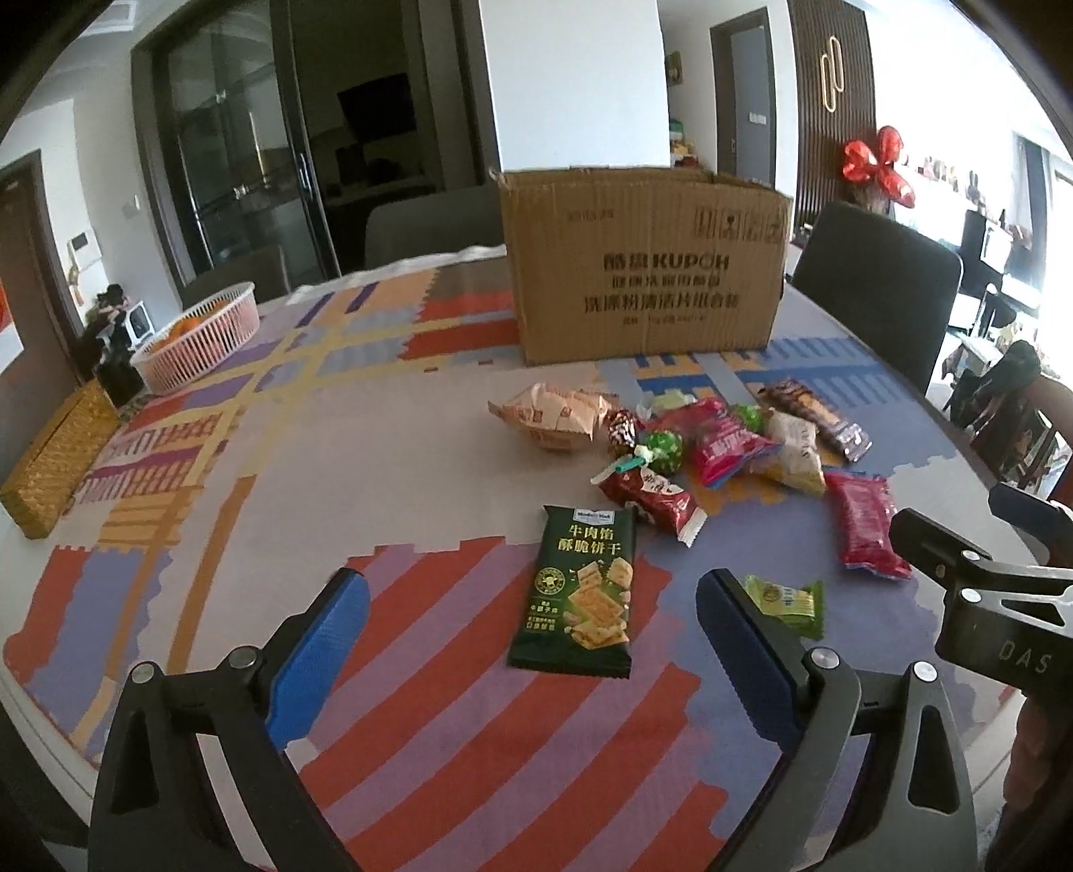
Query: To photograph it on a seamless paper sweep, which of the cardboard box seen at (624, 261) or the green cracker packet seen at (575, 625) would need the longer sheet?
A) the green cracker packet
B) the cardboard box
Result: B) the cardboard box
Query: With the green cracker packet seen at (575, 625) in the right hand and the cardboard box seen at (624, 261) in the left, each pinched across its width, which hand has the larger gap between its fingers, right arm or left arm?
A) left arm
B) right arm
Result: A) left arm
